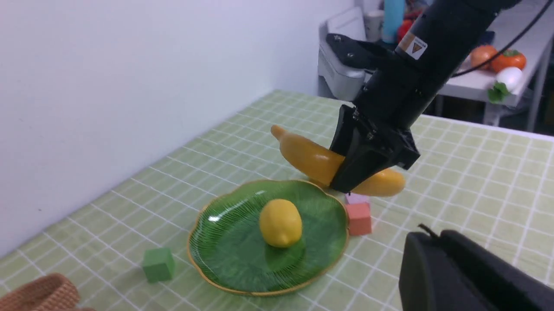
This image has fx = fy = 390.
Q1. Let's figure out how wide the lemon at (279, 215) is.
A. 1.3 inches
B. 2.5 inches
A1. B. 2.5 inches

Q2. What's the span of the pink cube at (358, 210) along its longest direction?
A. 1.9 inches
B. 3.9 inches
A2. A. 1.9 inches

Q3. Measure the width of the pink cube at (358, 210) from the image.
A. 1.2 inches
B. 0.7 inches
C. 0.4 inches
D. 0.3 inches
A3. A. 1.2 inches

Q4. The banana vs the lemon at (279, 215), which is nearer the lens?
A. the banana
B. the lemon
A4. A. the banana

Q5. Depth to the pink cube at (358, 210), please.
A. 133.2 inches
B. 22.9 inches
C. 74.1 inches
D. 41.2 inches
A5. B. 22.9 inches

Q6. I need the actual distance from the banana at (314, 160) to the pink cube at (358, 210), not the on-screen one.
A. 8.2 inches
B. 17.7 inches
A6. A. 8.2 inches

